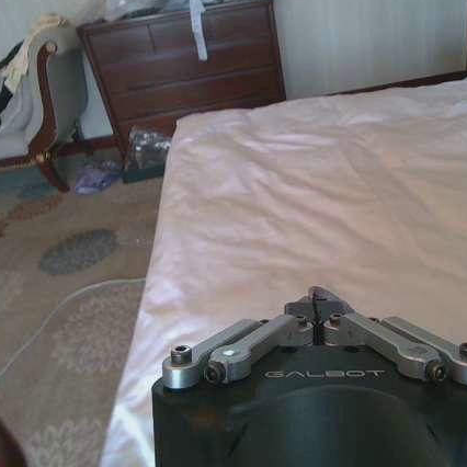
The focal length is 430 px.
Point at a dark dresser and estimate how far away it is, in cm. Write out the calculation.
Location: (152, 80)
Edges: (101, 91), (275, 30)
Size in pixels = √((275 − 101)² + (91 − 30)²) = 184 px
Actual size ≈ 115.5 cm
Depth = focal length × actual size / size in pixels = 430 × 115.5 / 184 = 269.9 cm
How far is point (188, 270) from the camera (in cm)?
70.0
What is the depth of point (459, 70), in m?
3.550
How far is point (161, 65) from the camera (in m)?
2.681
